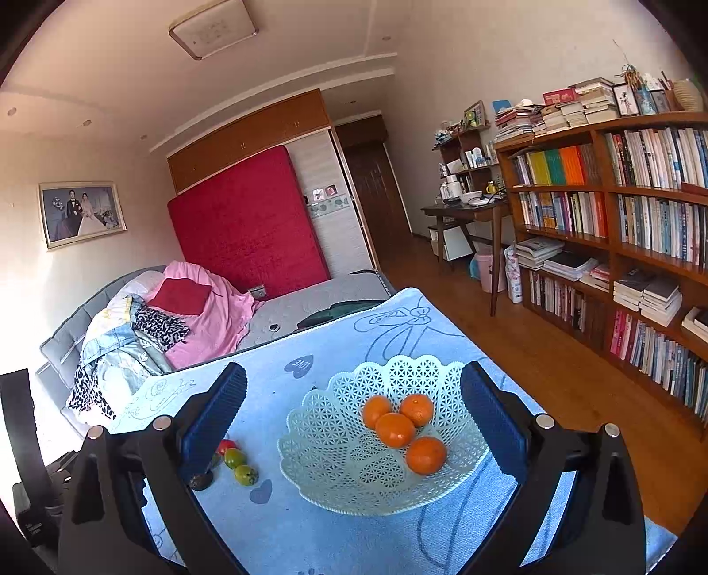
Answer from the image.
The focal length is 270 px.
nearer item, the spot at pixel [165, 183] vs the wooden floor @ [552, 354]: wooden floor @ [552, 354]
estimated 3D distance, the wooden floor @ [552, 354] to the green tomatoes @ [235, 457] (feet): 5.0
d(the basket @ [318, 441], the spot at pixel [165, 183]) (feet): 13.3
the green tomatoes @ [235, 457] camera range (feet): 0.9
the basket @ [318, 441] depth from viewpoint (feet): 0.9
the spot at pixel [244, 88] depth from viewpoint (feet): 8.3
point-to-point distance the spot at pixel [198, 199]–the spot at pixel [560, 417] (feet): 13.1
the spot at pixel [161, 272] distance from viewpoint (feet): 7.1
